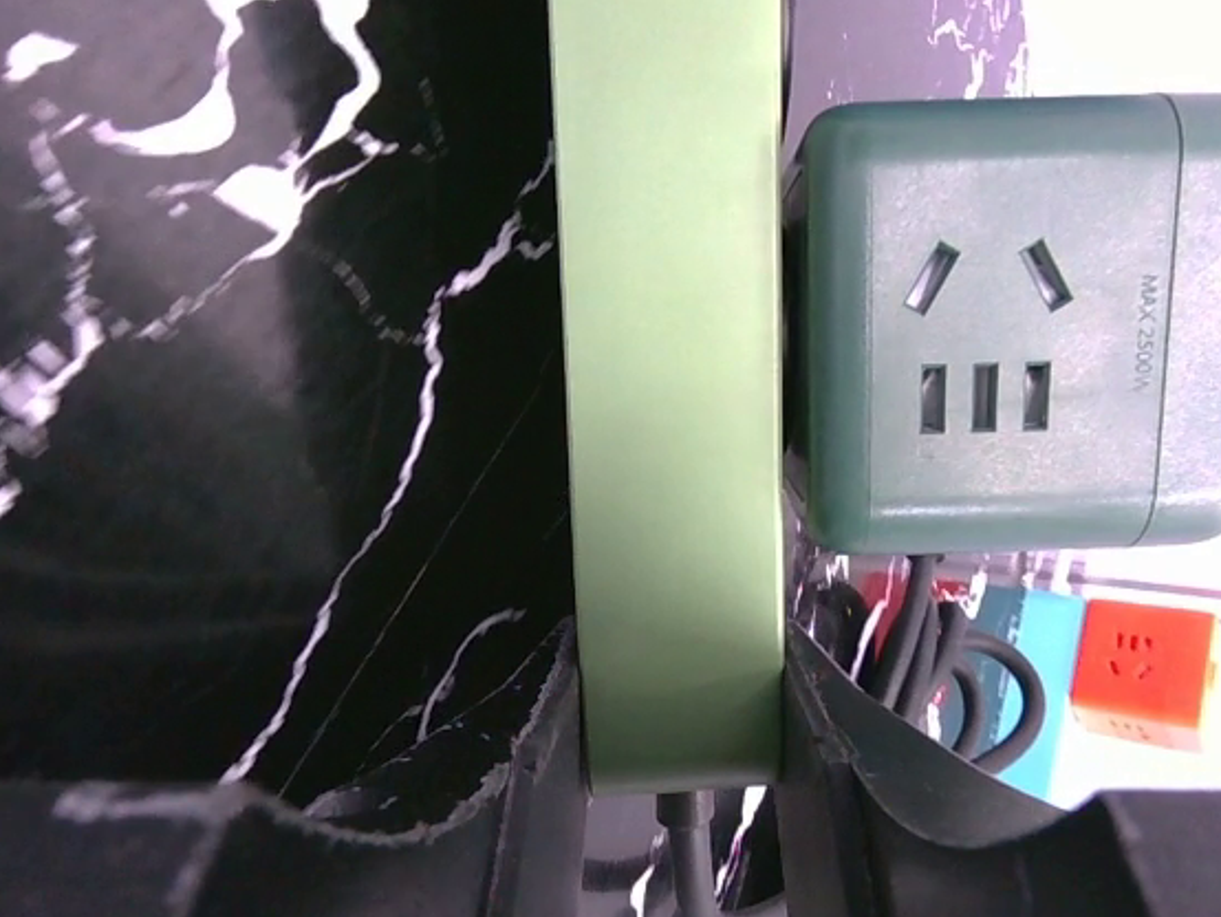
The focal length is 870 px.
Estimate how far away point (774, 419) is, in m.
0.113
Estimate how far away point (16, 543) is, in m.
0.085
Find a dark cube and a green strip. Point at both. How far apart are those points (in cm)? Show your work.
Dark cube: at (1010, 320), depth ≈ 10.5 cm
Green strip: at (657, 320), depth ≈ 11.0 cm
Gap across the image ≈ 4.3 cm
Depth gap = 11.0 − 10.5 = 0.5 cm
Total distance = √(gap across the image² + depth gap²) = √(4.3² + 0.5²) = 4.3 cm
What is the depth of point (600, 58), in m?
0.104
